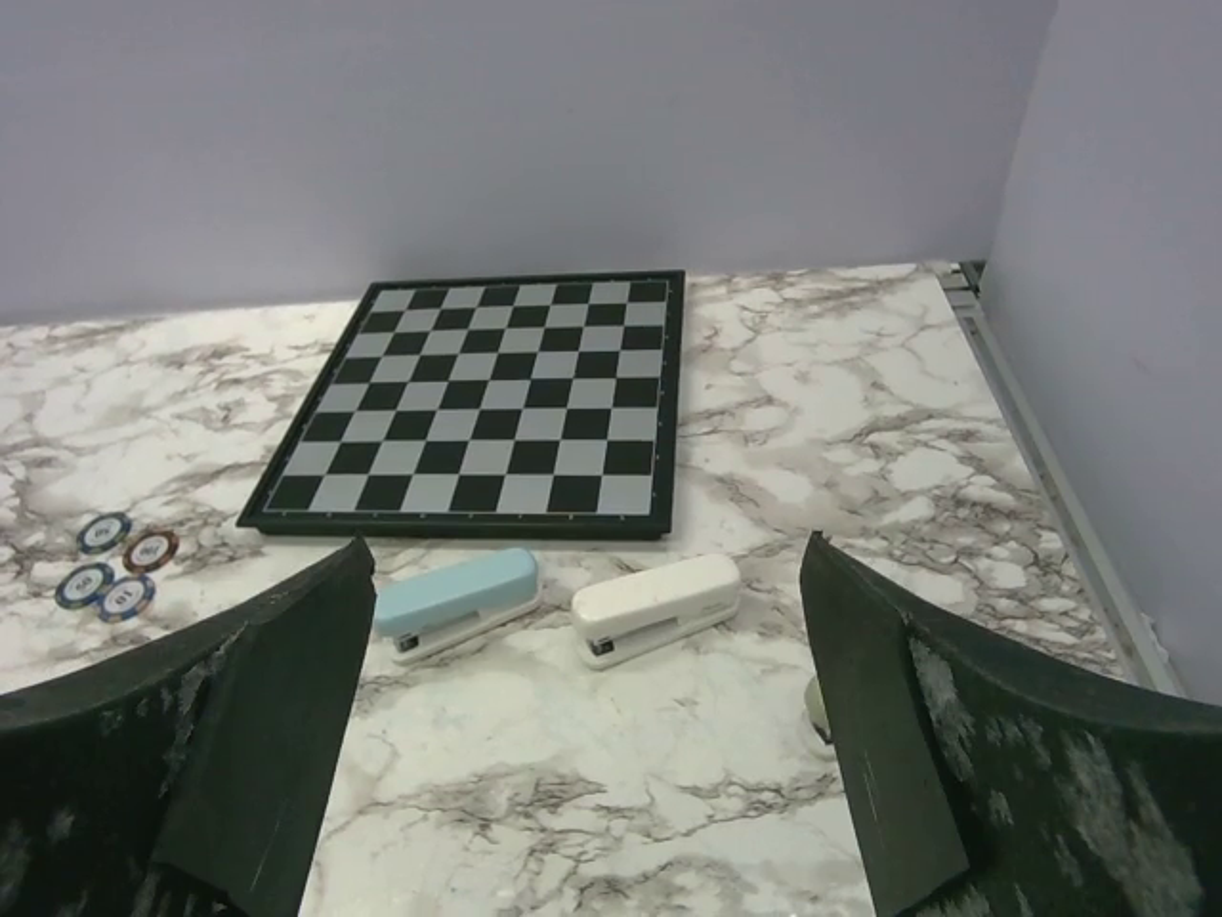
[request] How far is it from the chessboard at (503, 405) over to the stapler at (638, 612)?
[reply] roughly 24cm
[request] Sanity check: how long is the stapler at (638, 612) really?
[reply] roughly 10cm
